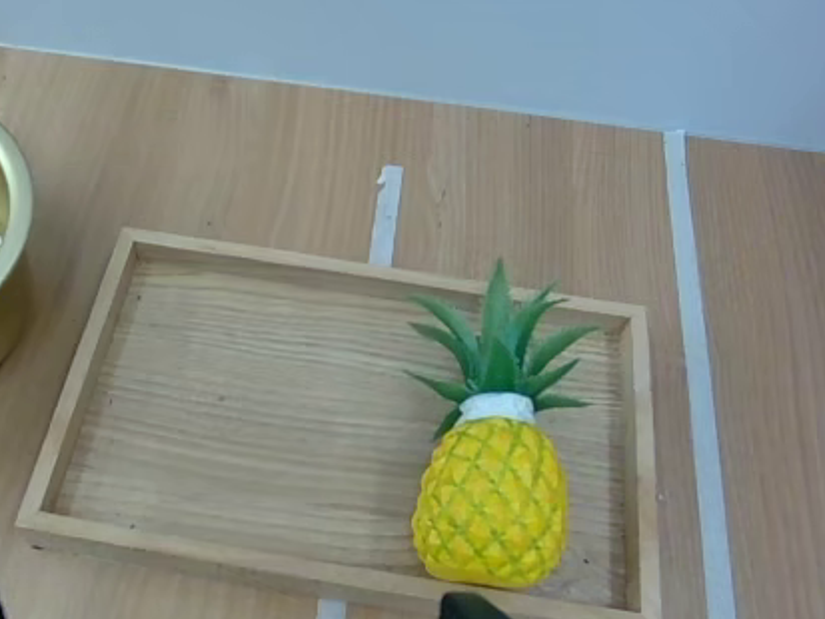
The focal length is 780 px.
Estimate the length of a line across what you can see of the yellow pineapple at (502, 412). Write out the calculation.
Real size: about 12.8 cm
Edges: (501, 586), (504, 272)
Size in the image = sqrt((504 - 501)^2 + (586 - 272)^2) = 314 px
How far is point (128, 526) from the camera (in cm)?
32.9
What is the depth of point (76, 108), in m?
0.454
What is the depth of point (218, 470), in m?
0.342
